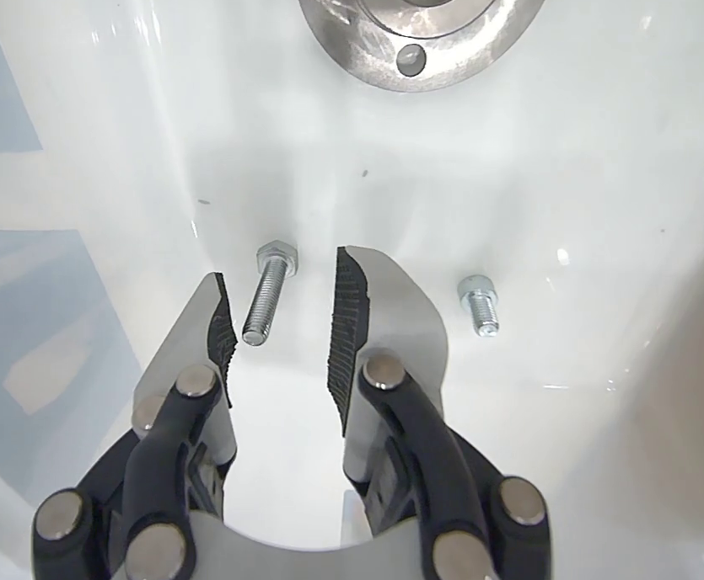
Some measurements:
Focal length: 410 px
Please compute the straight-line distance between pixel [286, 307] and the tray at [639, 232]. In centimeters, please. 12.5
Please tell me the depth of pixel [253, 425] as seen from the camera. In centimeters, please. 21.9
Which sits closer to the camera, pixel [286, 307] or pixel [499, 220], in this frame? pixel [499, 220]
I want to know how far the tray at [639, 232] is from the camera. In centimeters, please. 13.0
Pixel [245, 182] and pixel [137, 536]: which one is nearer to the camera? pixel [137, 536]
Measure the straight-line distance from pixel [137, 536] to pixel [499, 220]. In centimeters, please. 12.2
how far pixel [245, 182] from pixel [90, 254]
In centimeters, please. 7.0
